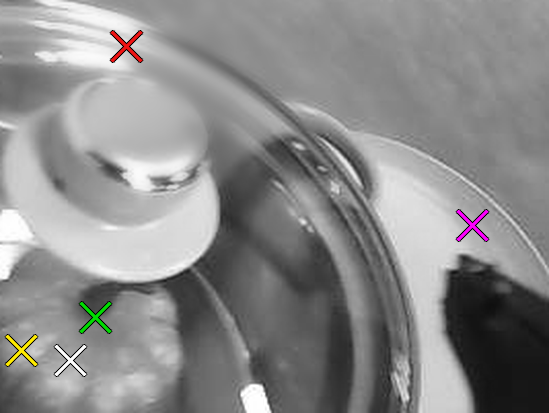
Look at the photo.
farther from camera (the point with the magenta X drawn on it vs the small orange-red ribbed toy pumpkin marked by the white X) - The point with the magenta X drawn on it.
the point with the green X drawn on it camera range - 337 mm.
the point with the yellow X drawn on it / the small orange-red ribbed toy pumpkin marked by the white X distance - 17 mm.
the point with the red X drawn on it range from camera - 391 mm.
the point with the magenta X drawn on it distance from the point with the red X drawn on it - 296 mm.
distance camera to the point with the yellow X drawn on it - 323 mm.
